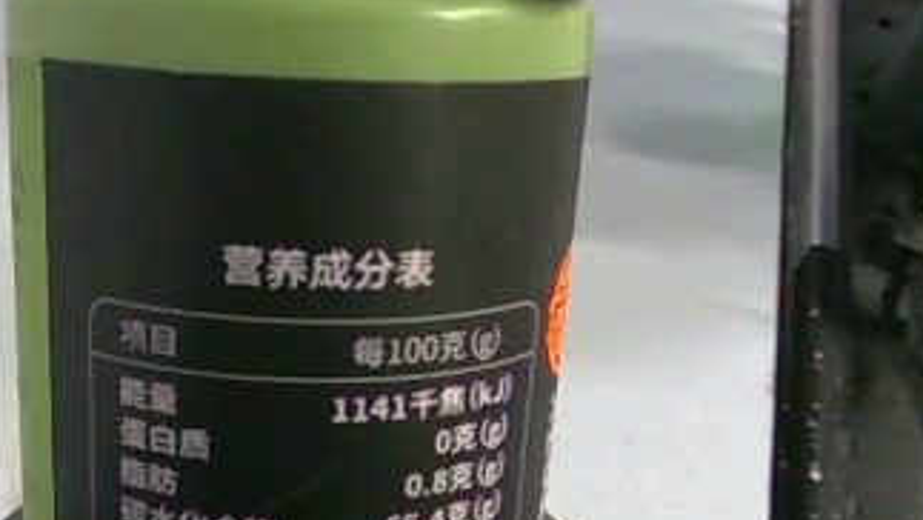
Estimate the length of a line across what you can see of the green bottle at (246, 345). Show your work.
Real size: about 4.5 cm
Endpoints: (22, 352), (562, 337)
Apparent size = sqrt((562 - 22)^2 + (352 - 337)^2) = 540 px
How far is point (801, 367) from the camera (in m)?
0.46
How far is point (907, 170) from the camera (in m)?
0.49
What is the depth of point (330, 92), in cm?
8.7
